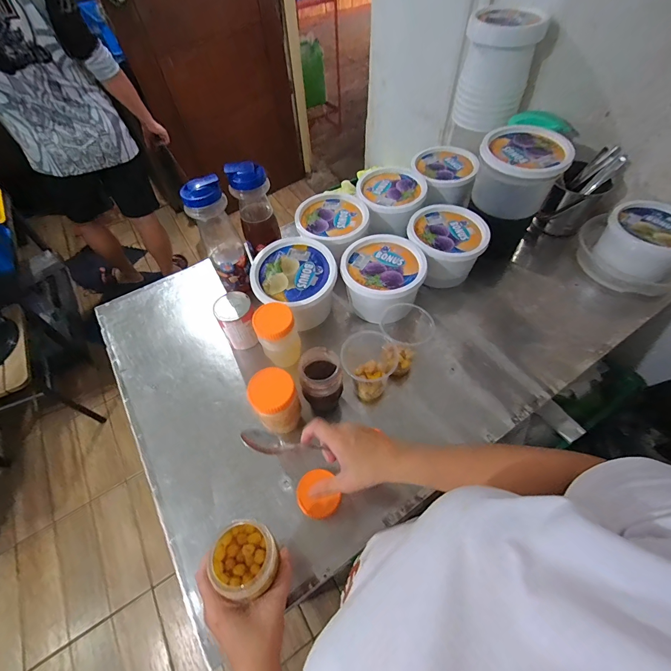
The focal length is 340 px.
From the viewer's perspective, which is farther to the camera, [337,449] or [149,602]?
[149,602]

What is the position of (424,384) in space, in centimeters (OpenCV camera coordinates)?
(17.3, 9.5, 65.4)

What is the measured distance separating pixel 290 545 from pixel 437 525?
354 millimetres

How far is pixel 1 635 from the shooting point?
1172 millimetres

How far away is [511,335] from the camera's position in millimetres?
846

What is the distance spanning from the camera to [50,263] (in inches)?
84.04

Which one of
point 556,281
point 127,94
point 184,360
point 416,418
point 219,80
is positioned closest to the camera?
point 416,418

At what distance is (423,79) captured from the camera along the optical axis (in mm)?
1298

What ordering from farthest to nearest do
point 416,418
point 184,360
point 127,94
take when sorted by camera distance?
point 127,94 > point 184,360 > point 416,418

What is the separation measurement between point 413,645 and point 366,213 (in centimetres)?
78.1

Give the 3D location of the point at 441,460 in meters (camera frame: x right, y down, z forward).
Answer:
(0.132, 0.154, 0.417)

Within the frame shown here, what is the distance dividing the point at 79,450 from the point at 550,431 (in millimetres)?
1882

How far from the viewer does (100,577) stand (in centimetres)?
125.4

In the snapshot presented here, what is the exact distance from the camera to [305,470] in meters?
0.581

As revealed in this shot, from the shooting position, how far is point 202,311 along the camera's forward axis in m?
0.804

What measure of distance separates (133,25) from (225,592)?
2.205 metres

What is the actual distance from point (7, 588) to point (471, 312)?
75.05 inches

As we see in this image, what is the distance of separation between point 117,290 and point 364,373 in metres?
2.105

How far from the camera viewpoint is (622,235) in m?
0.783

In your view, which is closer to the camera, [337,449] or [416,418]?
[337,449]

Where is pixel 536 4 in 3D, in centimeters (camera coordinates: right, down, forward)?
(49.2, -81.1, 82.5)

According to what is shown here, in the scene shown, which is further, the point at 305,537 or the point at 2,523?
the point at 2,523

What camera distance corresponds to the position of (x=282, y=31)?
204.5cm
